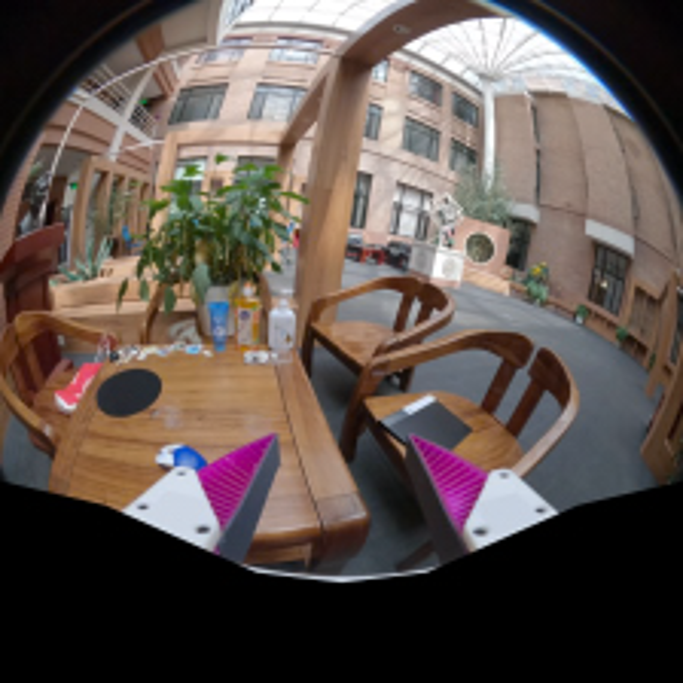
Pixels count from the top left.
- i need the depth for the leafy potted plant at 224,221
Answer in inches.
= 43.3
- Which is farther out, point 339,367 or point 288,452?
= point 339,367
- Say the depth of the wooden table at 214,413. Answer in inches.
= 21.3
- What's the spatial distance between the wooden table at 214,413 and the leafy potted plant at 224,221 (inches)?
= 38.0
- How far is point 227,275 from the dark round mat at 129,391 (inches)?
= 29.9
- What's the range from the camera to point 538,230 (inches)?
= 252.0
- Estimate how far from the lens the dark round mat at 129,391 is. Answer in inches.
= 20.2
